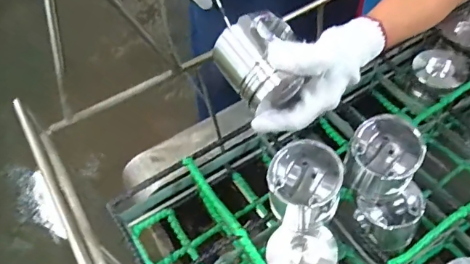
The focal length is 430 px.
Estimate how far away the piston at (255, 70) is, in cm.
49.7
